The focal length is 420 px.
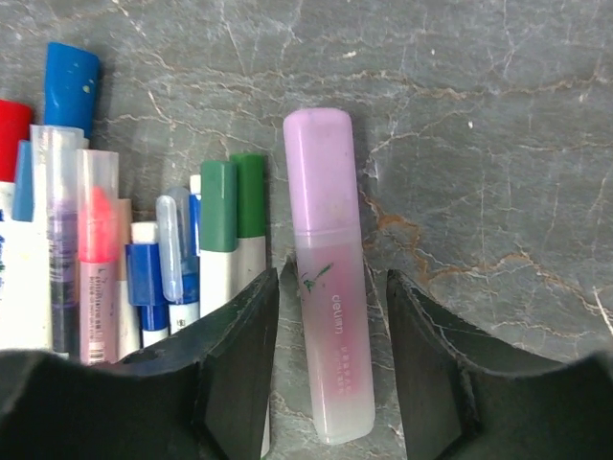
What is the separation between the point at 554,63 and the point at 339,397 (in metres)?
0.139

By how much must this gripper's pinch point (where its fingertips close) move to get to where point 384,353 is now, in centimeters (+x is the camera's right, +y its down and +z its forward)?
(2.1, 3.0, 0.9)

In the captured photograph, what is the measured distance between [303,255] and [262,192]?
2.9 centimetres

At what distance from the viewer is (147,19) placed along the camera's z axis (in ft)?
0.524

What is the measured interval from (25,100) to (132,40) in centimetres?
5.0

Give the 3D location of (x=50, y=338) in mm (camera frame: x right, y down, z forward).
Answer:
(-98, 42, 165)

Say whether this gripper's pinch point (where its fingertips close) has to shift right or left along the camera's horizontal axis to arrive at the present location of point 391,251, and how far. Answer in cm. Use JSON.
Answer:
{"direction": "right", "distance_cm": 2.2}

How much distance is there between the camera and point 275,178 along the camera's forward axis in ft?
0.518

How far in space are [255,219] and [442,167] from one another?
71mm

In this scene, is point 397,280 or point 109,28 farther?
point 109,28

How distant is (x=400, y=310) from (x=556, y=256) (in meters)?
0.077

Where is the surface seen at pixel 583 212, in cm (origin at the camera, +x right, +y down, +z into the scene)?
(10.0, -0.6, 14.1)

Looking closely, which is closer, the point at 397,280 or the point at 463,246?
the point at 397,280

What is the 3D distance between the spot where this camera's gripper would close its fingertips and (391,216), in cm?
3.2

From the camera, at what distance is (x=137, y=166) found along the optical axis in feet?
0.544

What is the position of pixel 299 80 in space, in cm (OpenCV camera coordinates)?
(-0.2, -5.5, 15.3)

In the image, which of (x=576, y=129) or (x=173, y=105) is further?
(x=173, y=105)

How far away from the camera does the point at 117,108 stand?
0.165 m

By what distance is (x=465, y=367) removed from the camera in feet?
0.204

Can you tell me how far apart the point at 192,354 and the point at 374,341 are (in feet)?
0.313

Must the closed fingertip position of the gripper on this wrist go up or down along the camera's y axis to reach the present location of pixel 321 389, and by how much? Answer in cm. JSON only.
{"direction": "down", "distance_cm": 3.9}

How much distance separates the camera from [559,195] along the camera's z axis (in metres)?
0.142

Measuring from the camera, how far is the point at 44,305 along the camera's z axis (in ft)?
0.533

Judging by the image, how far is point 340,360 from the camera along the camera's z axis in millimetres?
143

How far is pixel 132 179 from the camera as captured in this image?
0.167 m
